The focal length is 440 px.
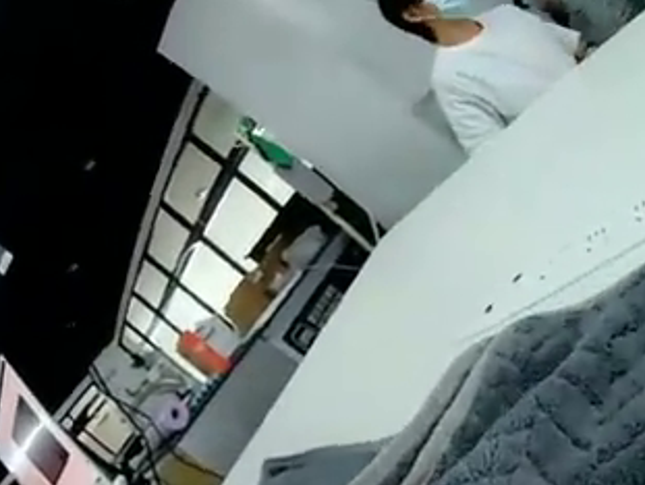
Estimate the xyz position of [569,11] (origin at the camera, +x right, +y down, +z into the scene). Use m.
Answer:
(1.095, -1.112, 1.554)

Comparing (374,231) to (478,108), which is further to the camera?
(374,231)

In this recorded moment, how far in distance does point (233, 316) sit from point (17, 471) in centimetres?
230.7

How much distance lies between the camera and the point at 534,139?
0.563 metres

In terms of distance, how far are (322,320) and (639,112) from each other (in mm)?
2067

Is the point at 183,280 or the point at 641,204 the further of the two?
the point at 183,280

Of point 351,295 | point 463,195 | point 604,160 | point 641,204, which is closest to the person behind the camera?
point 641,204

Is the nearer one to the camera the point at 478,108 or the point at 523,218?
the point at 523,218

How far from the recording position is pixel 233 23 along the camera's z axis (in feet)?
8.069

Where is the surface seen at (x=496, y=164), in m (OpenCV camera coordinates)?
(0.271, -0.131, 0.645)

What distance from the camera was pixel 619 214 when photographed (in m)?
0.254

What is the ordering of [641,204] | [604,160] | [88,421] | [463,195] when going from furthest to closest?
[88,421] → [463,195] → [604,160] → [641,204]

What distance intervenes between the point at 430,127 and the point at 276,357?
148.6cm

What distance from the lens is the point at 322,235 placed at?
265.0cm

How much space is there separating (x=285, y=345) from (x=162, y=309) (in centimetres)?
377.3

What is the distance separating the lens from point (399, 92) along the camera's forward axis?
2.313 meters

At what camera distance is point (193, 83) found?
134.70 inches

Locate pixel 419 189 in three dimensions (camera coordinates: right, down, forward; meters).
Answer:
(0.566, -0.321, 2.512)

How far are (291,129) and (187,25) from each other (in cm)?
102.7

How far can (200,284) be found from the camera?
493.1cm

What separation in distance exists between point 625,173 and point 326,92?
2.352 metres

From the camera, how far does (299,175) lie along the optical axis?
2.451 meters

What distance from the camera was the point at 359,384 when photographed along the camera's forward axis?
44.4 cm
